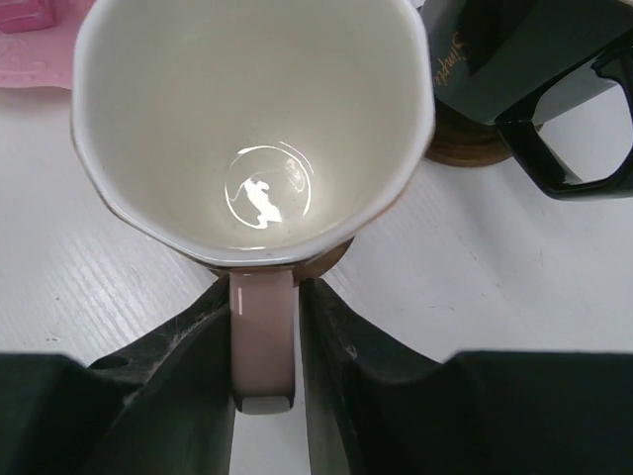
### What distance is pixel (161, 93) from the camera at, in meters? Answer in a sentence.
The depth of pixel (161, 93) is 0.107m.

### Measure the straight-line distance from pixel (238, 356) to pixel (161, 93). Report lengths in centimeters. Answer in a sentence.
Measured in 3D, the distance from pixel (238, 356) to pixel (161, 93) is 6.9cm.

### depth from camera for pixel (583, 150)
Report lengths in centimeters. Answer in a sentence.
The z-distance from the camera to pixel (583, 150) is 22.7cm.

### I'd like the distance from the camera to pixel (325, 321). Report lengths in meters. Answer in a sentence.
Pixel (325, 321) is at a depth of 0.104m.

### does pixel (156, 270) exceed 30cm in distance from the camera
No.

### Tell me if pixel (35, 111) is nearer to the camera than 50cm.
Yes.

